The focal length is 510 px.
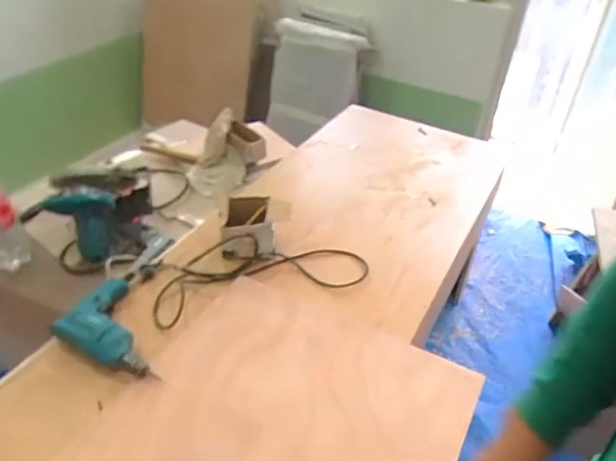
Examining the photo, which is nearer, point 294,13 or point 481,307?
point 481,307

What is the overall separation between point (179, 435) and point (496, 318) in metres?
1.440

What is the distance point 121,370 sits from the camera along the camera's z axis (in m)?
0.931

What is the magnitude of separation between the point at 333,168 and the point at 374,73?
1.069 meters

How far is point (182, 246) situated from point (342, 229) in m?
0.397

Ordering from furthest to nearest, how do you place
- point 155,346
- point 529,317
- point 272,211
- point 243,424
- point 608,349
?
point 529,317, point 272,211, point 155,346, point 243,424, point 608,349

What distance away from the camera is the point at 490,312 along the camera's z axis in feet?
6.304

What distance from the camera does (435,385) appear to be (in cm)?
91.6

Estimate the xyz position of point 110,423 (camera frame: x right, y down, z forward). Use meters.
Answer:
(-0.314, 0.310, 0.827)

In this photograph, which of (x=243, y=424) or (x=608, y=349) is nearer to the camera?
(x=608, y=349)

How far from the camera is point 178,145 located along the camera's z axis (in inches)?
68.48

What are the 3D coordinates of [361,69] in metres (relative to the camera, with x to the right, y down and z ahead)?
(0.252, -0.734, 2.370)

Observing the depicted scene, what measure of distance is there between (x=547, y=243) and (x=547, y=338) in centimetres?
60.7

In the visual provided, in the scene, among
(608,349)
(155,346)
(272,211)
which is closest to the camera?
(608,349)

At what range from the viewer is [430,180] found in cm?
152.4

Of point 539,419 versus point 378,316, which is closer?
point 539,419

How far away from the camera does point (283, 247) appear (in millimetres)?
1255

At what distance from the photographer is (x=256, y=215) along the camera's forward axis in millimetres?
1225

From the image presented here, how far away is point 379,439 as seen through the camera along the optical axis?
0.847 metres

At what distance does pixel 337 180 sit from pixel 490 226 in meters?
1.207

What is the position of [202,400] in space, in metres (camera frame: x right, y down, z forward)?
(-0.175, 0.285, 0.853)

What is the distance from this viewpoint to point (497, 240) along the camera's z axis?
2306mm

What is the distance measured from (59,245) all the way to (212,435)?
2.995 feet
